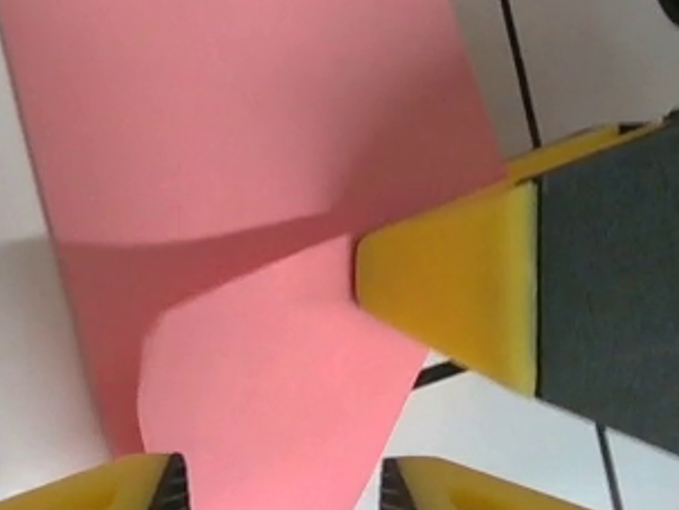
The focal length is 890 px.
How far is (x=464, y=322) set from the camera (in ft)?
0.515

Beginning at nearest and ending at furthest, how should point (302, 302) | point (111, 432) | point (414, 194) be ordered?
point (111, 432) < point (302, 302) < point (414, 194)

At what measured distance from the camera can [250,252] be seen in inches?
7.42

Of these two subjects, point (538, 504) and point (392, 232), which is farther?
point (392, 232)

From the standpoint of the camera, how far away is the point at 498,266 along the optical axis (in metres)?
0.150

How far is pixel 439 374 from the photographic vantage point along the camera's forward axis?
22.0cm

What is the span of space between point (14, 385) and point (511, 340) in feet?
0.284

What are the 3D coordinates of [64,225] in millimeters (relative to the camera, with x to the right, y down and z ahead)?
(-52, -5, 166)

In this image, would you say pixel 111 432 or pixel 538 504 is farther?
pixel 111 432

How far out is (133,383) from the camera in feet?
0.559

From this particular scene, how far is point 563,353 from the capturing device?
0.489 feet

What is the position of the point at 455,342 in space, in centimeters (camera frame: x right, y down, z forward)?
(2.0, 1.5, 15.9)

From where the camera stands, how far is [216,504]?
176mm

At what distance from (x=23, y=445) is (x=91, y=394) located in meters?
0.015

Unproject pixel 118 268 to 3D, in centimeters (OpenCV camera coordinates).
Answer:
(-4.3, 0.3, 17.1)

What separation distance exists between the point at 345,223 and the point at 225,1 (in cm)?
5.7

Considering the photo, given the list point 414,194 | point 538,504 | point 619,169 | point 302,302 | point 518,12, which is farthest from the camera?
point 518,12

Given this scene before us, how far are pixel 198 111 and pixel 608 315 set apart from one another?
9.1cm

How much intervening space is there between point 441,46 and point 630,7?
0.093 m

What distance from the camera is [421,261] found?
16.4 centimetres

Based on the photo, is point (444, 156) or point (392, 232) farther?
point (444, 156)

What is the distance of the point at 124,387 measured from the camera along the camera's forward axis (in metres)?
0.169

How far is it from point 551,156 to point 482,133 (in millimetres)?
40
